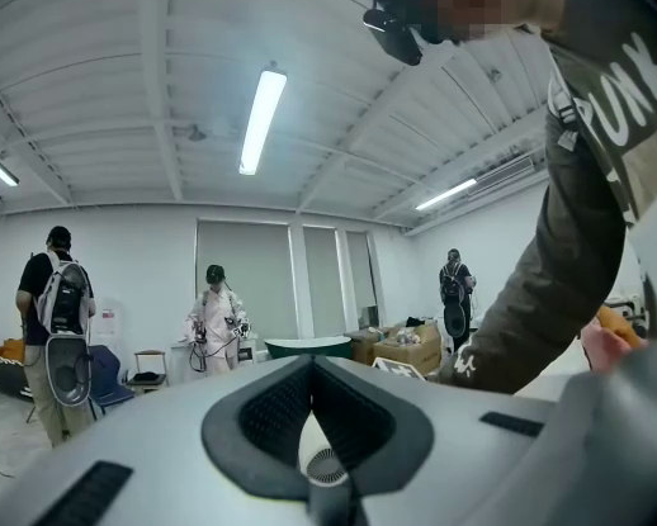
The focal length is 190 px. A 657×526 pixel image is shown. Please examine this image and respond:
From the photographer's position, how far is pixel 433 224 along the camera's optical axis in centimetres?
434.3

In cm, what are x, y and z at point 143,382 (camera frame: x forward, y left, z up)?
(122.6, 183.6, -123.4)

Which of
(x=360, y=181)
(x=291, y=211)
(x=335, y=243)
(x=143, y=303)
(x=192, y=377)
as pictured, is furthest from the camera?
(x=335, y=243)

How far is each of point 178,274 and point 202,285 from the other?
398 mm

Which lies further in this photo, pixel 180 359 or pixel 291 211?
pixel 291 211

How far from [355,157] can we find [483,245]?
3.38m

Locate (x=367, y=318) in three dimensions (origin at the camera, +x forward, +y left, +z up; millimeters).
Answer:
(3955, -828, -1176)

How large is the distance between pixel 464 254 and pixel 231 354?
4737 mm

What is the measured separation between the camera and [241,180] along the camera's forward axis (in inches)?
98.66

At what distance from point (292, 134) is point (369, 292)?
3.29 m

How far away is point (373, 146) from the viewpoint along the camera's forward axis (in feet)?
7.45

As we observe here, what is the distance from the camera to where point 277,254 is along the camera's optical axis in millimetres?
3224

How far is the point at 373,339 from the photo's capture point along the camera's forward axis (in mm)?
2761

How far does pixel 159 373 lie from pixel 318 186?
10.740 feet

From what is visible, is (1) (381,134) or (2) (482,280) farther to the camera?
(2) (482,280)

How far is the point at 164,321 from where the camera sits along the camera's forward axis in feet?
6.75

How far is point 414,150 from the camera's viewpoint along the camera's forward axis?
2.40 meters

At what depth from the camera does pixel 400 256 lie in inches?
187.51

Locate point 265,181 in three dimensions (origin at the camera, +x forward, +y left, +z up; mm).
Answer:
(2681, 937, 1247)

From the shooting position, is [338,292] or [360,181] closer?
[360,181]

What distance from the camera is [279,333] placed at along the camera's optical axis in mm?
2958

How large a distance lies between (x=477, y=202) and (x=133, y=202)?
6027mm

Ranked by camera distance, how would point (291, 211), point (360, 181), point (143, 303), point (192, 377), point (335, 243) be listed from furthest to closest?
point (335, 243) → point (291, 211) → point (360, 181) → point (143, 303) → point (192, 377)
